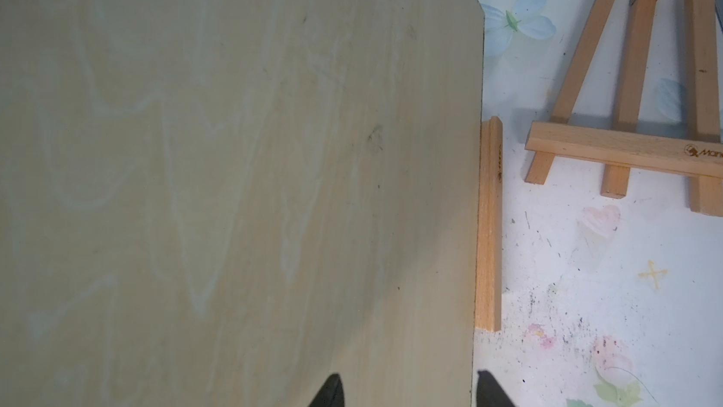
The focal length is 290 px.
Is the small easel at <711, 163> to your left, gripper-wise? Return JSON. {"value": false}
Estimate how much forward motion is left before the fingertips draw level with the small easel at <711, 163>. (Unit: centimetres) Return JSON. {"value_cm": 19.1}
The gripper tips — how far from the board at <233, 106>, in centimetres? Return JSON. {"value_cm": 11.3}
